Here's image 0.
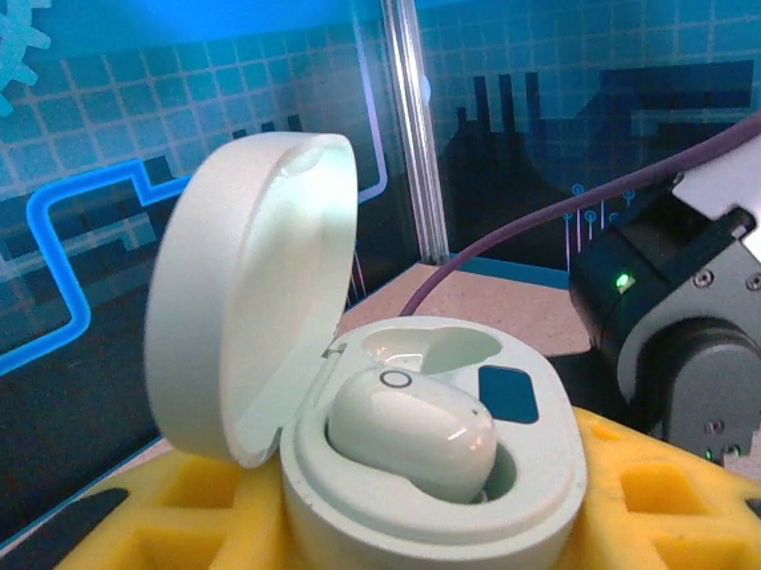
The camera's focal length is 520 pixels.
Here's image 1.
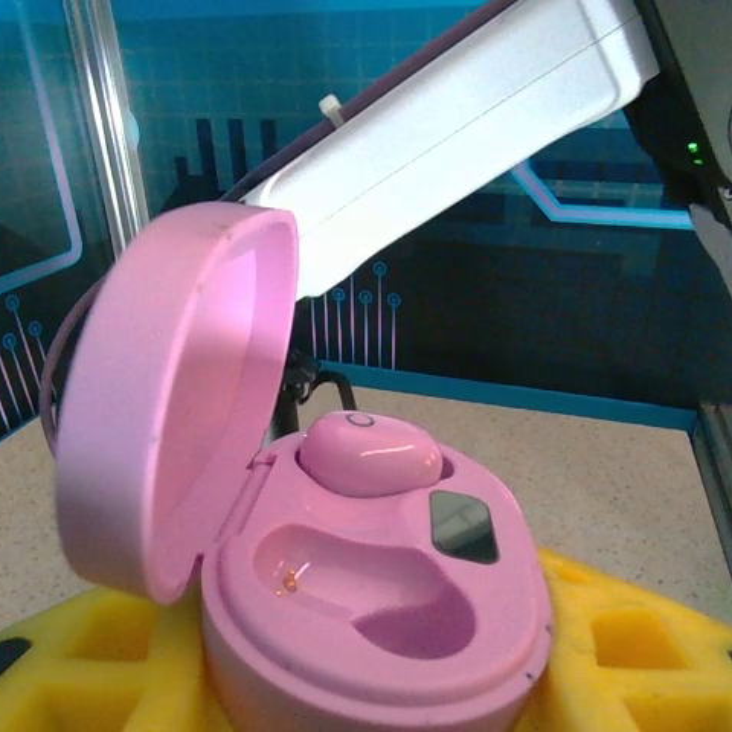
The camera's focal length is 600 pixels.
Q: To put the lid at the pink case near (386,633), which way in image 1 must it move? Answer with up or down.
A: Down.
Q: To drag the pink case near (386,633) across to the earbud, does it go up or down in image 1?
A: Up.
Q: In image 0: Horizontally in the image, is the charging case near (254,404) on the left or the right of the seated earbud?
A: Left.
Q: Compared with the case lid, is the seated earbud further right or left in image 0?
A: Right.
